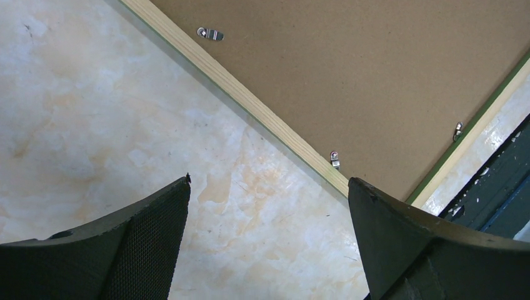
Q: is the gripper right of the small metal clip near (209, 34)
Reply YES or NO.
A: YES
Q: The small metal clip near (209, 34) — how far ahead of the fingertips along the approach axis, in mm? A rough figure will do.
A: 150 mm
